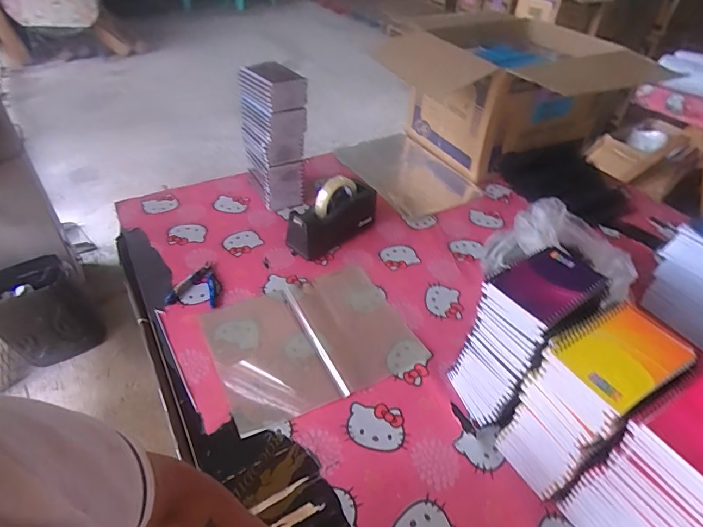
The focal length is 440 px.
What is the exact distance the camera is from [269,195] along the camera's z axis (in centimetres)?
102.0

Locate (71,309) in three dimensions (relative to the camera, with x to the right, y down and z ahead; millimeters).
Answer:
(-1060, 176, 1648)

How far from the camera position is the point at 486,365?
590mm

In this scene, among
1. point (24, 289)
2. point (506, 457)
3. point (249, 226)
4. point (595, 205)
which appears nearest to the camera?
point (506, 457)

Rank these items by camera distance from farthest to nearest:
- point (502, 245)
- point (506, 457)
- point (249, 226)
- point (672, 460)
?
point (249, 226) > point (502, 245) > point (506, 457) > point (672, 460)

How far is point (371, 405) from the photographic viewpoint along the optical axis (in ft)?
2.162

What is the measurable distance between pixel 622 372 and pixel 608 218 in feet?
2.655

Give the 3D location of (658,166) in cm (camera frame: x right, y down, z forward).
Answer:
(160.5, -50.9, 227.9)

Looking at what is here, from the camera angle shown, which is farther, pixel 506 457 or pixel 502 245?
pixel 502 245

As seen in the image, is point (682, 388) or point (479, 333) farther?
point (479, 333)

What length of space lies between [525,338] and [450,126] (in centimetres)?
84.5

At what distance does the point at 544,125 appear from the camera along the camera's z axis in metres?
1.179

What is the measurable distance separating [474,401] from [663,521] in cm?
24.4

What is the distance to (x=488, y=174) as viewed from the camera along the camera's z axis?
47.08 inches

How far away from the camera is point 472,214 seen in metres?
1.051

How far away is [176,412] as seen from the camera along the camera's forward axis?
2.185 ft

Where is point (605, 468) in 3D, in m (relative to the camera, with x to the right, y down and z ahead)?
(0.276, 0.223, 0.473)

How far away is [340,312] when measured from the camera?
0.794m

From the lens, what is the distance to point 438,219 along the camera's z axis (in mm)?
1036

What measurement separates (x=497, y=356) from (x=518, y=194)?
74.1 centimetres

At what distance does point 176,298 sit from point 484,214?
0.715 meters

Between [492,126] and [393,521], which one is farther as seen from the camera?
[492,126]

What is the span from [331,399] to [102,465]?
40.0 centimetres
